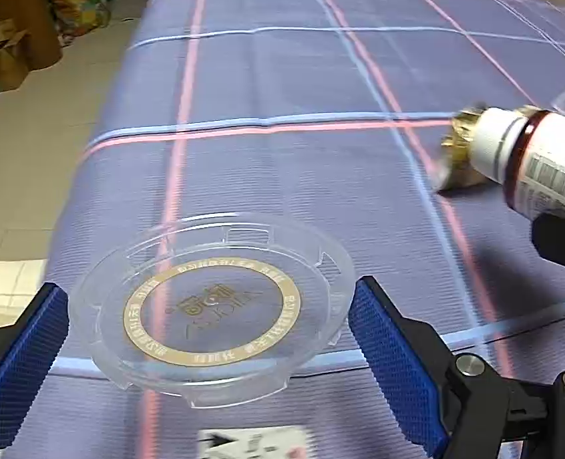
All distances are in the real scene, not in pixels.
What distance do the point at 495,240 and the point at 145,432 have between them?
20.4cm

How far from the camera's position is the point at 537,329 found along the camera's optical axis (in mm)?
181

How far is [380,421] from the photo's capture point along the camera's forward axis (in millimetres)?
156

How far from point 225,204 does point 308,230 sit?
3.63 inches

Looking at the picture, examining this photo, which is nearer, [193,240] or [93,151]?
[193,240]

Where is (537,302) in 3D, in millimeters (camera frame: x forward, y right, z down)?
(190, 140, 44)

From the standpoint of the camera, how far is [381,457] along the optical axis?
0.479 feet

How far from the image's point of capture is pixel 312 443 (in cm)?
15.0

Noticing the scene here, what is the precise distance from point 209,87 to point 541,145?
255mm

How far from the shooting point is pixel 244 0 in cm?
45.1

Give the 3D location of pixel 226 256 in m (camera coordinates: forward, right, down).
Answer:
(0.148, -0.020, 0.010)

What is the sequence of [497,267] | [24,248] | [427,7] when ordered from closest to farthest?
1. [497,267]
2. [427,7]
3. [24,248]

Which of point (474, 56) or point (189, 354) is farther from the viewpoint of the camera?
point (474, 56)

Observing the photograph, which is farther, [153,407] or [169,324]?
[153,407]

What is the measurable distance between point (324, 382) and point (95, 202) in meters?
0.17

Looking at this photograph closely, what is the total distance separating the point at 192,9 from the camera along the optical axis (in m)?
0.43

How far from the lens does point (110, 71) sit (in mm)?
1835

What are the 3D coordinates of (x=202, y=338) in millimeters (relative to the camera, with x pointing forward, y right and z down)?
(117, -23, 33)

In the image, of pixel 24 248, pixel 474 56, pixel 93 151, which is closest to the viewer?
pixel 93 151

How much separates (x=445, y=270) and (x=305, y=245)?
0.326 feet

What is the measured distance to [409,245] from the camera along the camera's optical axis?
0.22 m

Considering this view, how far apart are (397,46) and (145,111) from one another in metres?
0.26

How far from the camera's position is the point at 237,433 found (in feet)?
0.50
